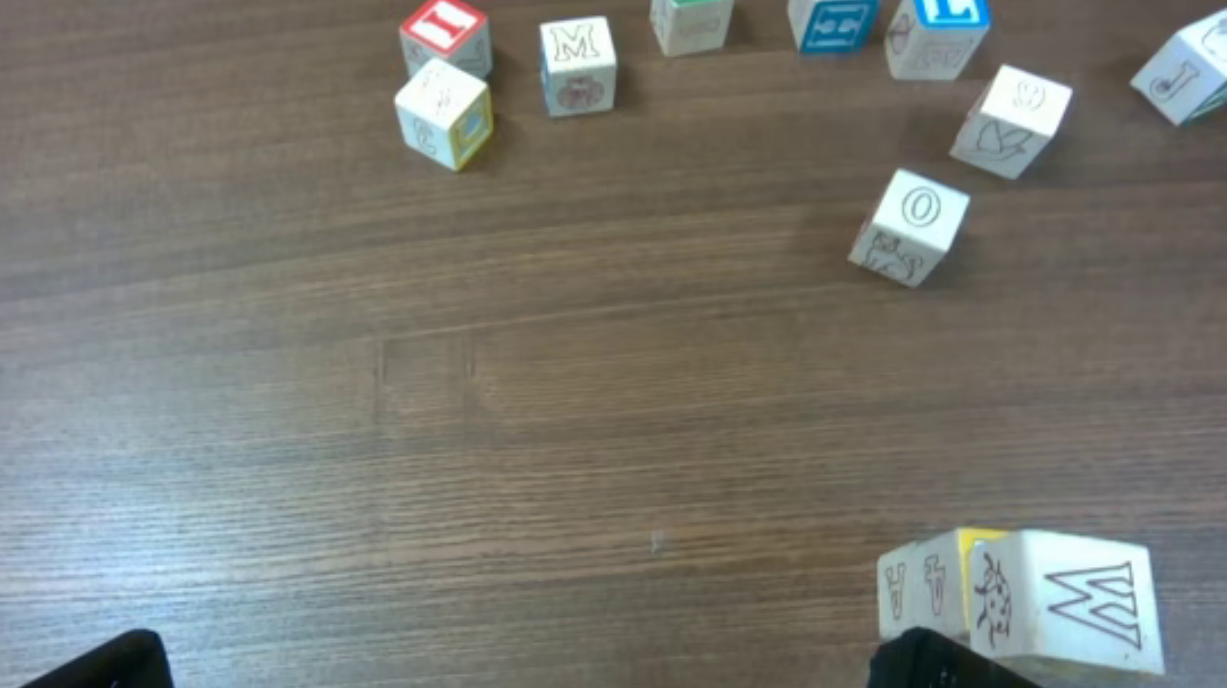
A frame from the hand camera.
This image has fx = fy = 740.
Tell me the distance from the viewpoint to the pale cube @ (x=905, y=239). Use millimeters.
286 mm
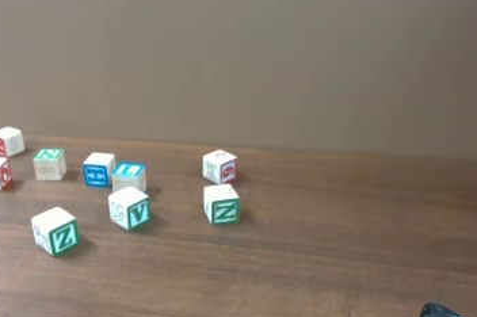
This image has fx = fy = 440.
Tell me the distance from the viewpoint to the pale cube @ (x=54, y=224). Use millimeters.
405 mm
